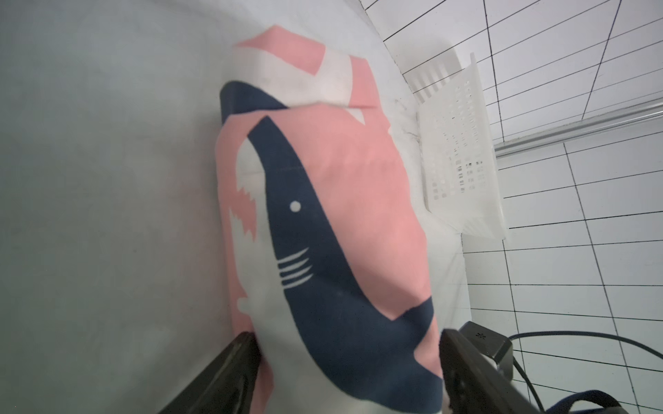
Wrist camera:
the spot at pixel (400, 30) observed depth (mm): 371
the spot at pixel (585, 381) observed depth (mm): 489
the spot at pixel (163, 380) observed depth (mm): 86
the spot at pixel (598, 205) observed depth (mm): 532
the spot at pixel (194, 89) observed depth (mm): 110
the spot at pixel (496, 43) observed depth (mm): 394
